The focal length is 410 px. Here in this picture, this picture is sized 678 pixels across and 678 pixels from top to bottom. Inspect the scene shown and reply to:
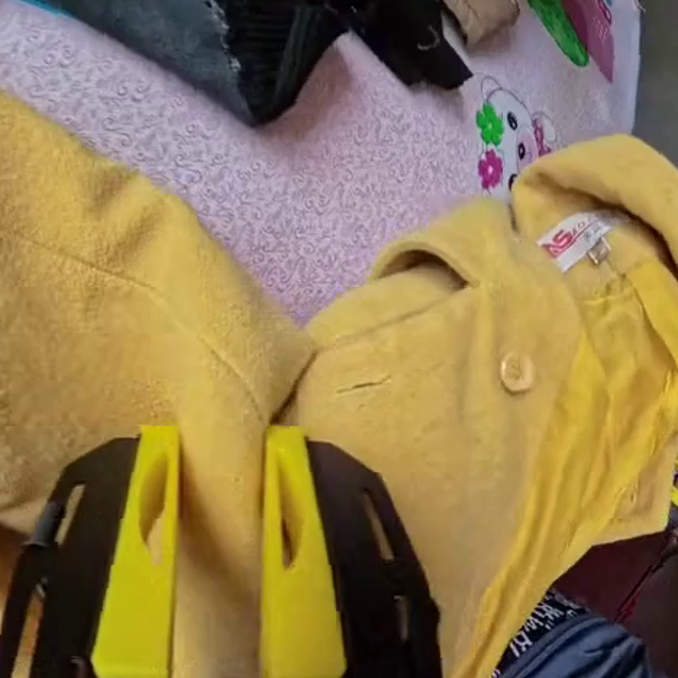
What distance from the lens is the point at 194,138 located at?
161 mm

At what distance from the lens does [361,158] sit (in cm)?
20.2

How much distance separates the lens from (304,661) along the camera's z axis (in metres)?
0.056

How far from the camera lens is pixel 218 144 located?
16.5 centimetres

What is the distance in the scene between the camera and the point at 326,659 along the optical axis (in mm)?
57

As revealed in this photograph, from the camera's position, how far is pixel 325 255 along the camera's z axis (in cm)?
19.3
